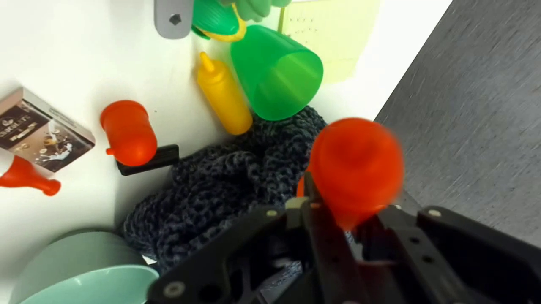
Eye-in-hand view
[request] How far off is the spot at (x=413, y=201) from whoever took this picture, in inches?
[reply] around 32.0in
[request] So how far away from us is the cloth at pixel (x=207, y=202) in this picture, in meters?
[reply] around 0.321m
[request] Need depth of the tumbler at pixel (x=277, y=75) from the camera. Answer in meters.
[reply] around 0.332m
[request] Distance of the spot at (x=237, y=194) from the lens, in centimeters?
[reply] around 32.3cm
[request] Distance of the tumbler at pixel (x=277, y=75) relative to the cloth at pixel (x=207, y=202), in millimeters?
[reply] around 153mm
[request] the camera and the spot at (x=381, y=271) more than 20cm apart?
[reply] no
